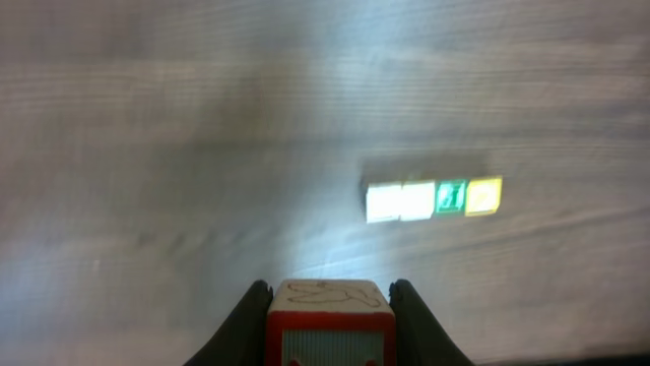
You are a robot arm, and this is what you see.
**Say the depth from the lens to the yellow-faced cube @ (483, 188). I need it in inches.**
roughly 11.6 in

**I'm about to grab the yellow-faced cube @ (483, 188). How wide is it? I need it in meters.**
roughly 0.031 m

